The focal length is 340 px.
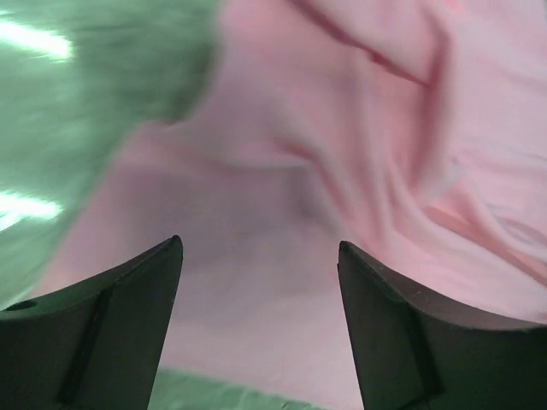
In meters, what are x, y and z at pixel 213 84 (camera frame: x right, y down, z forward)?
(-0.026, -0.054, 0.147)

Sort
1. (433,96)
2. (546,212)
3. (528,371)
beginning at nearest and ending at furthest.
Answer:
(528,371) → (433,96) → (546,212)

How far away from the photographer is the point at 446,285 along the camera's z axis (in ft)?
0.89

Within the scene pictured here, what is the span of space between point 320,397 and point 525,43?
0.934 feet

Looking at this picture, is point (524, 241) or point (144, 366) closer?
point (144, 366)

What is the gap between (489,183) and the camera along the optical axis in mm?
246

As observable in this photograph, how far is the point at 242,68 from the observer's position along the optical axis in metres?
0.15

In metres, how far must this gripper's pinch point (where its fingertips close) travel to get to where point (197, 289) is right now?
0.05

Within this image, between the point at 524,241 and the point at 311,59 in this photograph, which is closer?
the point at 311,59

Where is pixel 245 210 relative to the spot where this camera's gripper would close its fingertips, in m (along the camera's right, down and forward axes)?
(-0.008, -0.016, 0.026)

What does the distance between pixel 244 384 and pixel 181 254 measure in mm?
122

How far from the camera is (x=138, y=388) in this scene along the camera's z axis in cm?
10.4

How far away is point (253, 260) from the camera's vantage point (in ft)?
0.62

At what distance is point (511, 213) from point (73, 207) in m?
0.31

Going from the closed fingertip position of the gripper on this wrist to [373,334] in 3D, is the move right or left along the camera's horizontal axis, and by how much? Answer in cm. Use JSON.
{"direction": "right", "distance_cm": 3.6}

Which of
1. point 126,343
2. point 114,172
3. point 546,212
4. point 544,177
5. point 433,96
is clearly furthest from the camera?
point 546,212

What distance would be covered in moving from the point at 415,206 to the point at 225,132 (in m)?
0.14

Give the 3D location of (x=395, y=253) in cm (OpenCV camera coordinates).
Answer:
(8.6, 3.2, 23.3)

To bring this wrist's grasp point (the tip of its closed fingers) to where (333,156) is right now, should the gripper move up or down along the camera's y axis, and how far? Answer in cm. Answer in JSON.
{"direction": "up", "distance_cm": 4.5}

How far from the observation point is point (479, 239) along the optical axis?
26.7cm

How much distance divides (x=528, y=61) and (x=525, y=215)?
0.426 feet

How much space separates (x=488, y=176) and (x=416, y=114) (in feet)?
0.30

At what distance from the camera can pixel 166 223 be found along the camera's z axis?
16.1 cm

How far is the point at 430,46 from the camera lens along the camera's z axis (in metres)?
0.18

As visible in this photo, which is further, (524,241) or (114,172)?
(524,241)

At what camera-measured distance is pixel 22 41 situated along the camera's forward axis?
4.60 inches

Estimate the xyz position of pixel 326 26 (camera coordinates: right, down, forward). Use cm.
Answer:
(2.5, -8.5, 15.7)
